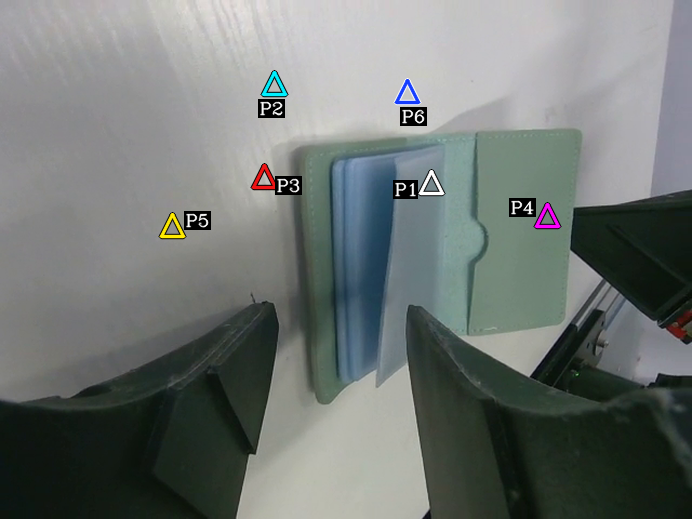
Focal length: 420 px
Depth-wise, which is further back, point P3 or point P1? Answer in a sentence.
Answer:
Of the two, point P3 and point P1, the farther is point P1.
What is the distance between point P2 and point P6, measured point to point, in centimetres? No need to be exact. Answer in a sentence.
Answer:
The distance separating point P2 and point P6 is roughly 7 centimeters.
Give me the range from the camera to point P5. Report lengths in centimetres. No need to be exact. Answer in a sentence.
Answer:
By my estimate, point P5 is 12 centimeters from the camera.
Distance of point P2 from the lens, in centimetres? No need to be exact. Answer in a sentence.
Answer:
The distance between the lens and point P2 is 13 centimeters.
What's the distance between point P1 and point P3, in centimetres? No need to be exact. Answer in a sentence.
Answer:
The real-world distance between point P1 and point P3 is approximately 7 centimeters.
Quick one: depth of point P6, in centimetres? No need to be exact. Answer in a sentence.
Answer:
Looking through the camera, point P6 is about 18 centimeters away.
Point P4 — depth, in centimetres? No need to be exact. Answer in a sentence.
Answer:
The depth of point P4 is 20 centimeters.
